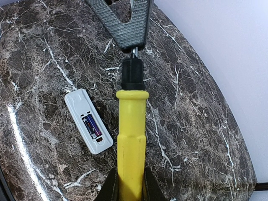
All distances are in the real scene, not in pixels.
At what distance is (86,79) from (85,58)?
62 millimetres

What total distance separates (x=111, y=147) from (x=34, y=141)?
155 mm

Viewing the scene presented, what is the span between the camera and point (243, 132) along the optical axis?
0.470 meters

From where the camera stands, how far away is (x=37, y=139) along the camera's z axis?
228mm

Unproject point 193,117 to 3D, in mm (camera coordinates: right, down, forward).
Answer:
(182, 48, 384)

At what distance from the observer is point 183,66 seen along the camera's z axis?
45.5 centimetres

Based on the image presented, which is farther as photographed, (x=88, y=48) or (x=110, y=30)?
(x=88, y=48)

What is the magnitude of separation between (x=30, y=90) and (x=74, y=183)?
0.208m

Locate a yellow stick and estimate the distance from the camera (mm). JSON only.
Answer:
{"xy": [131, 134], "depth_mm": 78}

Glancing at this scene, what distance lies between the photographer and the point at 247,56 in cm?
37.9

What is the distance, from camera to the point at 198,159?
1.106ft

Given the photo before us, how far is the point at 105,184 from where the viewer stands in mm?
69

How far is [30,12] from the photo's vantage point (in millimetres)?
328

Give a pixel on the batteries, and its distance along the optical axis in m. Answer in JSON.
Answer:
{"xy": [93, 126], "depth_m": 0.262}

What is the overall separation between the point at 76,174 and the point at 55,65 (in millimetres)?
240

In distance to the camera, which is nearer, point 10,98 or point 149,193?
point 149,193

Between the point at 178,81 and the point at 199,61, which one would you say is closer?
the point at 178,81

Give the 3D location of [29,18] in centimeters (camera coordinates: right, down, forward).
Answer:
(-31.2, -25.7, 31.9)

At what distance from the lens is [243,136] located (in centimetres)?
47.4
